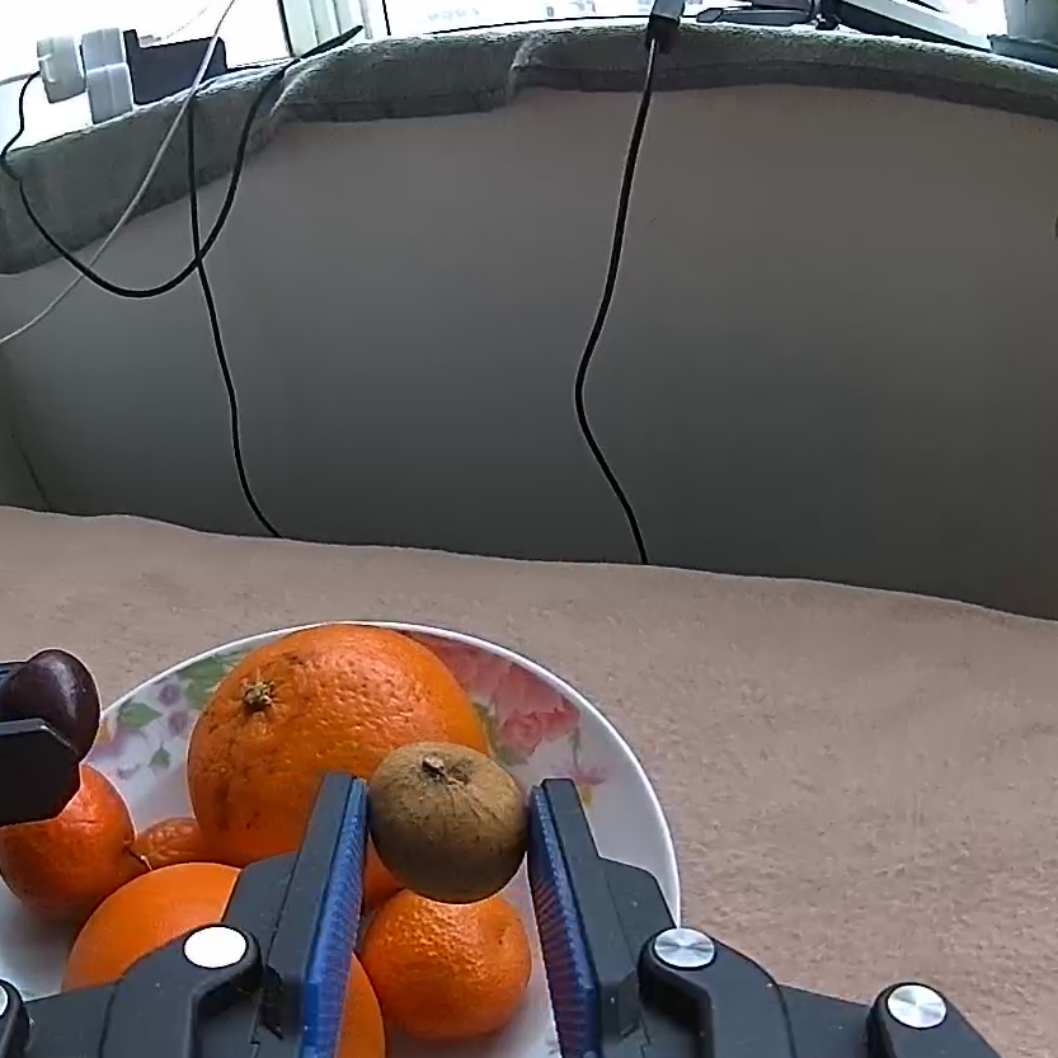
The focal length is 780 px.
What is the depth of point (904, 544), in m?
0.37
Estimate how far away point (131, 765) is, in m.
0.22
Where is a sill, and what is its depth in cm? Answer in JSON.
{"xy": [814, 59], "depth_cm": 24.5}
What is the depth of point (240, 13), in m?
0.82
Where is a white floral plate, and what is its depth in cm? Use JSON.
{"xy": [612, 793], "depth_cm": 18.0}
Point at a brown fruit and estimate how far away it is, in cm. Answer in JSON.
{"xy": [445, 823], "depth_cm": 11.2}
